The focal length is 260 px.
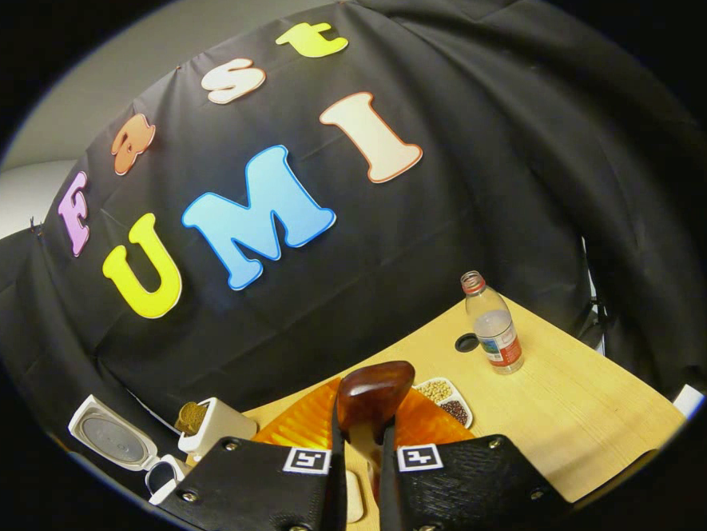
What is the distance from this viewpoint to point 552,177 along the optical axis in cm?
44.7

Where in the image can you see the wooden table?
(566, 409)

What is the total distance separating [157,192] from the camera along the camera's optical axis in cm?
58.7

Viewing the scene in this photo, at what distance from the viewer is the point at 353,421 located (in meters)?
0.080

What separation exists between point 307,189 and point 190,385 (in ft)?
2.744

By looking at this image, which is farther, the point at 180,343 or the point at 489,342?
the point at 180,343

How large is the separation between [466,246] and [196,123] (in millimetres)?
914

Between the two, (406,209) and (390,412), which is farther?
(406,209)

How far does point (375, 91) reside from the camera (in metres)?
0.581

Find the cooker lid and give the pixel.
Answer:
(111, 437)

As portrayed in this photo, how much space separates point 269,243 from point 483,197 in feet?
1.920

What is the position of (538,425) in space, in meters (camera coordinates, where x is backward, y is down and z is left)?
(-0.219, 0.254, -0.258)

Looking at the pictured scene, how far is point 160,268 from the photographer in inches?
24.29

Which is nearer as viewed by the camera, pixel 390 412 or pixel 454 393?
pixel 390 412

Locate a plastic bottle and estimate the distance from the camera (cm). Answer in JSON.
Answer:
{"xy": [494, 325], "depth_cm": 30.2}

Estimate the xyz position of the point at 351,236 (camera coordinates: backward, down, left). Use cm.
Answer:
(-64.8, -8.4, 0.4)

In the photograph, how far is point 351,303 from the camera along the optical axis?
26.58 inches

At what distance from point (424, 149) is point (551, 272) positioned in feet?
1.712

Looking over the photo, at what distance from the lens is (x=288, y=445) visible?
67mm

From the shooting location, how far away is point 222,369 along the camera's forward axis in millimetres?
688
